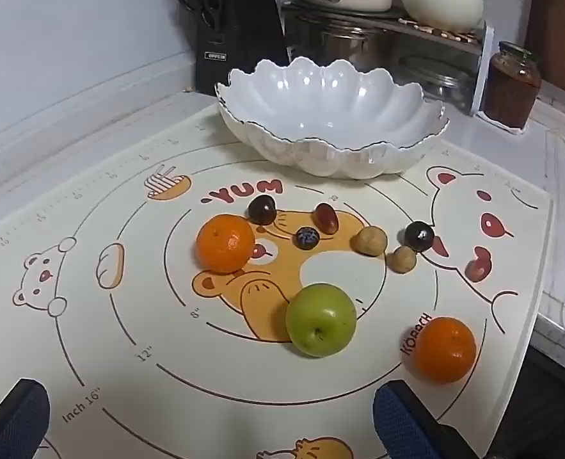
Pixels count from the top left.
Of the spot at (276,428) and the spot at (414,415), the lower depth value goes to the spot at (414,415).
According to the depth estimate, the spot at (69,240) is 34 cm from the camera.
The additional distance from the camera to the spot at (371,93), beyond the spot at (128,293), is 26 cm.
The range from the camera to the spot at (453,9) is 57 cm.
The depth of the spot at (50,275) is 31 cm.
